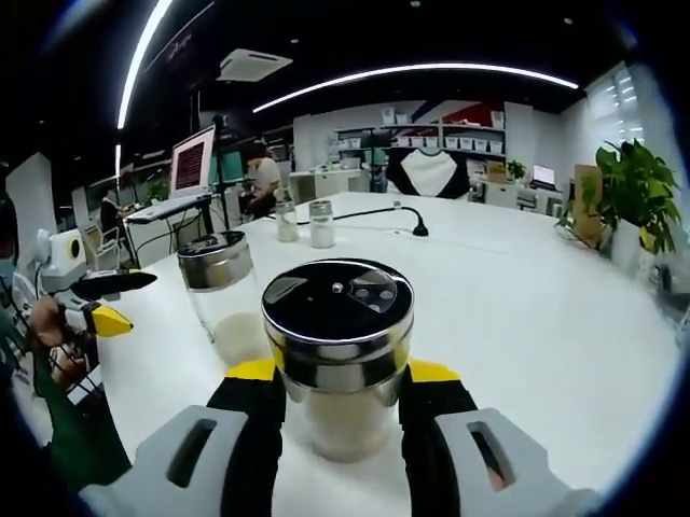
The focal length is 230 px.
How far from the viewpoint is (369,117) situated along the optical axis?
4659mm

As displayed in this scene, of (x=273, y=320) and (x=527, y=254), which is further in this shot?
(x=527, y=254)

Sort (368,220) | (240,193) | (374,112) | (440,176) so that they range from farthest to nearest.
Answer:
(374,112) → (240,193) → (440,176) → (368,220)

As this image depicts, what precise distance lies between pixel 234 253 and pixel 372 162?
391.2cm

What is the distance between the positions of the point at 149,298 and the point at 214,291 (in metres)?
0.31

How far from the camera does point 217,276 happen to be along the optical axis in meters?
0.12

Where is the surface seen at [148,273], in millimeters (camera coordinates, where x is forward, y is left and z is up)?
(375, 443, -34)

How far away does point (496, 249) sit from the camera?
0.39 metres

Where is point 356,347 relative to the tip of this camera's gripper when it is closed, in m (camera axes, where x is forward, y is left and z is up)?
(-0.069, 0.008, 0.031)

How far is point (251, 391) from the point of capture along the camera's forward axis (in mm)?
69

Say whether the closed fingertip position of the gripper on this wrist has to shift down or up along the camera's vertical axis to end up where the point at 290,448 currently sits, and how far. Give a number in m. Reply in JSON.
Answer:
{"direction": "down", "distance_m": 0.074}

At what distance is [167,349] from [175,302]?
116mm

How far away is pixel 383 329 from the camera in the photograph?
62mm

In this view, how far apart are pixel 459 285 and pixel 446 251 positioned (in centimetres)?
12.6

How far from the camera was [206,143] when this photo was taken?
602 millimetres

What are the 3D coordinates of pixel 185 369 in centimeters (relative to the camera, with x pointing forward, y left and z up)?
(16.7, 15.8, -11.2)

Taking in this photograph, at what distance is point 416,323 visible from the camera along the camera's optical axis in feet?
0.75

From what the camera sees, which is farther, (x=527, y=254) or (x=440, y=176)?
(x=440, y=176)

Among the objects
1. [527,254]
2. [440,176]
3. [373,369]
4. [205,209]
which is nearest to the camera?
[373,369]

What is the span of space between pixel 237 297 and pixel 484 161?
16.075 ft

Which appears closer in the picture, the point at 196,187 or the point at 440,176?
the point at 196,187

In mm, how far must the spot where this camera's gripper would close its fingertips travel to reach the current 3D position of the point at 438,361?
97

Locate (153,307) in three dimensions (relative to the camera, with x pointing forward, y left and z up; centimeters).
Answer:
(26.2, 30.2, -7.9)

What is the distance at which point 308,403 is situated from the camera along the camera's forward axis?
2.84 inches

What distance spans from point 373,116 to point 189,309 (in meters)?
5.60

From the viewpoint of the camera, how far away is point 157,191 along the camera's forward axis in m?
2.07

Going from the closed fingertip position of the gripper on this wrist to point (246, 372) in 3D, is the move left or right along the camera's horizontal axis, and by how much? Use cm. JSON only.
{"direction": "left", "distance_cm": 5.2}
